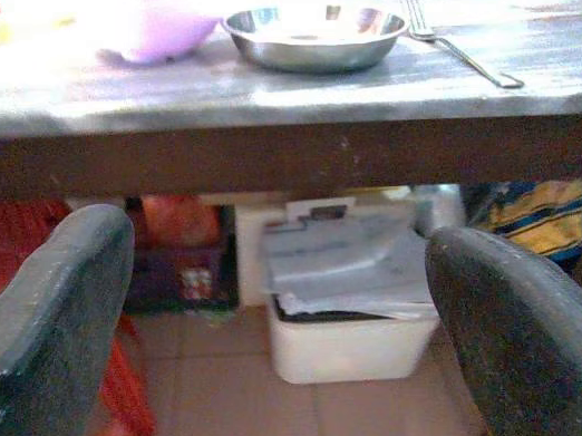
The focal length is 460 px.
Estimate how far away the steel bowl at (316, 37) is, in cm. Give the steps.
True size ~ 12.7 cm
Endpoints: (232, 37), (397, 37)
Size in the image = 397 - 232 = 165 px
Depth = focal length * true size / size in the image = 460 * 12.7 / 165 = 35.4 cm
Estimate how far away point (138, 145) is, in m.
0.345
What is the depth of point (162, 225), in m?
0.982
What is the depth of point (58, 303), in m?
0.064
